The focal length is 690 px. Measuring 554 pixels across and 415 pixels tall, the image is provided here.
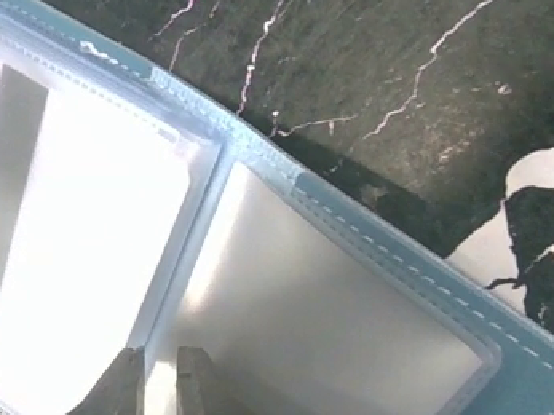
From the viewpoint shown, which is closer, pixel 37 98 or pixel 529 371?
pixel 529 371

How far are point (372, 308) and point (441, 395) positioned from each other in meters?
0.020

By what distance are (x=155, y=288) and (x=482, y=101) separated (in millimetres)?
72

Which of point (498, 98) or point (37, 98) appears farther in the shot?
point (37, 98)

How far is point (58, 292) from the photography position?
0.154 meters

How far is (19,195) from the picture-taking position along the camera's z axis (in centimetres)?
15.1

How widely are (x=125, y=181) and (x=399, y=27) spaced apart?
0.192 ft

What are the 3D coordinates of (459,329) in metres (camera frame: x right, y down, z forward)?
(0.031, 0.022, 0.126)

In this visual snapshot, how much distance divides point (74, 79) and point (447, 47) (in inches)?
2.77

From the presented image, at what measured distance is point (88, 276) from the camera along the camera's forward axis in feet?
0.489

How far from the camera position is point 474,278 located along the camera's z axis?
0.414 feet

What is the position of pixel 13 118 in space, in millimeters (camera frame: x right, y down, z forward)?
(-57, -19, 146)

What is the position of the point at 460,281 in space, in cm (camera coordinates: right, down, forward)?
(3.1, 1.3, 12.5)

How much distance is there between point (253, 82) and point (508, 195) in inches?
2.00

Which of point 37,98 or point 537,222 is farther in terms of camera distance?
point 37,98

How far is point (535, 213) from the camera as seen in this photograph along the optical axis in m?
0.120

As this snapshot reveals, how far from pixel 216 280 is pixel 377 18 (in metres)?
0.058

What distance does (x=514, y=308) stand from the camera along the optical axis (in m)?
0.124

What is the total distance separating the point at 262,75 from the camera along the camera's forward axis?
5.37 inches

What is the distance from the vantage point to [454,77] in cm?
12.1

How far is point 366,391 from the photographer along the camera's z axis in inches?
5.29
